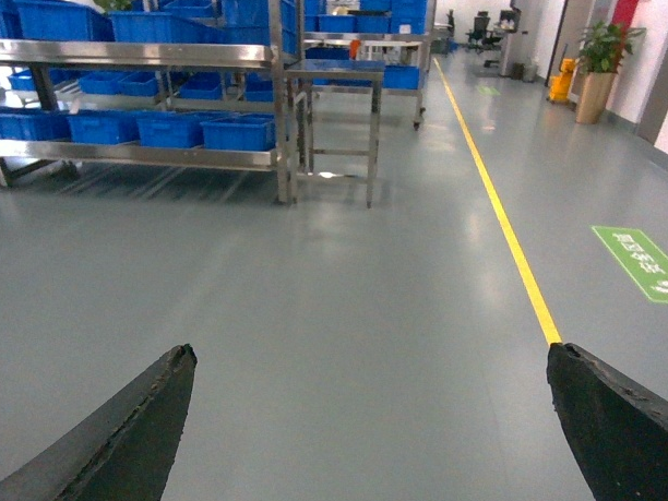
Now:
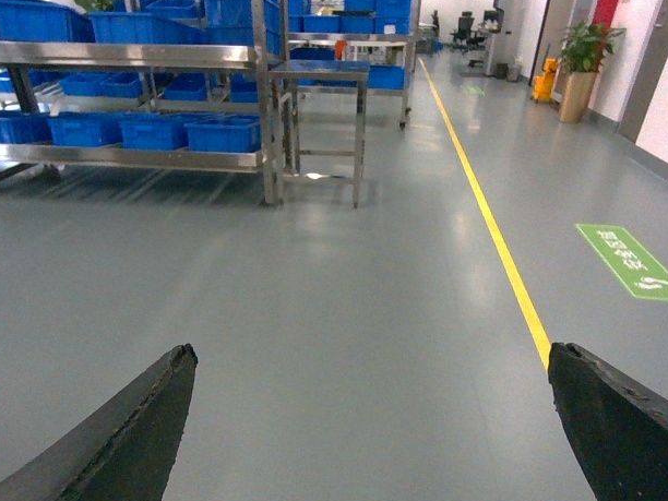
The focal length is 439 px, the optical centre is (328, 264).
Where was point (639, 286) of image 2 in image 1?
[655, 290]
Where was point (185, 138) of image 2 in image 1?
[200, 136]
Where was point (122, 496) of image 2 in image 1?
on the gripper
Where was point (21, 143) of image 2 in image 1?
[41, 140]
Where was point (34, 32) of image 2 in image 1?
[56, 31]
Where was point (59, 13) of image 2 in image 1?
[80, 13]
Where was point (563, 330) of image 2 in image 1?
[578, 333]
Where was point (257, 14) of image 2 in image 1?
[273, 14]
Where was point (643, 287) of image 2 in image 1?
[660, 291]
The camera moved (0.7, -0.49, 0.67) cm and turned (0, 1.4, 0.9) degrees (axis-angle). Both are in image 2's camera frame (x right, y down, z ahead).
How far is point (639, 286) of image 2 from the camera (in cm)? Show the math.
Match in image 1: (655, 290)
Lens distortion: small
Corrected for the turn = (655, 290) rotated by (0, -1.4, -0.9) degrees = (639, 285)
Shift in y = 285 - 286 = -1 px, too small to triangulate
Depth ≈ 193.9 cm
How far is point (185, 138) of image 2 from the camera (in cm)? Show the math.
Match in image 1: (200, 136)
Lens distortion: small
Corrected for the turn = (200, 136) rotated by (0, -1.4, -0.9) degrees = (186, 137)
Shift in x = 186 - 185 = 1 px, too small to triangulate
Depth ≈ 260.6 cm
